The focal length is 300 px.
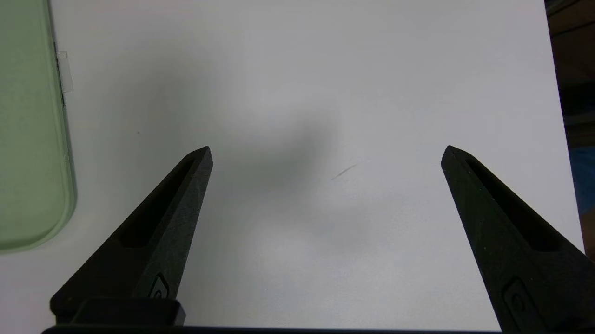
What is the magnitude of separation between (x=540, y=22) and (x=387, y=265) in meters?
0.252

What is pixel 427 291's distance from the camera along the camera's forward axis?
0.791 feet

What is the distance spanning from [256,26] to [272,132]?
0.087 metres

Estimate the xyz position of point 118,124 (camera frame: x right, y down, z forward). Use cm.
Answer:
(-13.7, -3.4, 22.6)

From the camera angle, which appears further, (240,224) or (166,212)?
(240,224)

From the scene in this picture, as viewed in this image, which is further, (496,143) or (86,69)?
(496,143)

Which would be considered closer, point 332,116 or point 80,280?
point 80,280

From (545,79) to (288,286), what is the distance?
28.2 centimetres

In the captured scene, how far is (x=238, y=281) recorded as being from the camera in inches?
9.00

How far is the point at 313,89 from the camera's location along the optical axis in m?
0.241

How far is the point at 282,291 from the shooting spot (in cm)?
23.1

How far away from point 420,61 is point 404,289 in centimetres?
18.8

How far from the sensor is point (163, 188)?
0.091 metres

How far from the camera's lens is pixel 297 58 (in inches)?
9.51

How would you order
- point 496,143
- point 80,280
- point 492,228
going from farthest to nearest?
point 496,143 > point 492,228 > point 80,280

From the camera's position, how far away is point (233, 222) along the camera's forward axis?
230 mm

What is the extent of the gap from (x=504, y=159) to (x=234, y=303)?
0.250m

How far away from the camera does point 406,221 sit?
0.242 metres

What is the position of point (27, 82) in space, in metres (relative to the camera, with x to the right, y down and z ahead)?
(-0.199, -0.063, 0.218)

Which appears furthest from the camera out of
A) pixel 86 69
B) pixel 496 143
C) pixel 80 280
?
pixel 496 143

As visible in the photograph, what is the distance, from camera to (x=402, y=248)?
0.791 feet

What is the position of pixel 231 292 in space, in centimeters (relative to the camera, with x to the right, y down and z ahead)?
(-5.2, 9.3, 22.8)

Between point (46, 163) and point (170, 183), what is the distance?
19.0cm
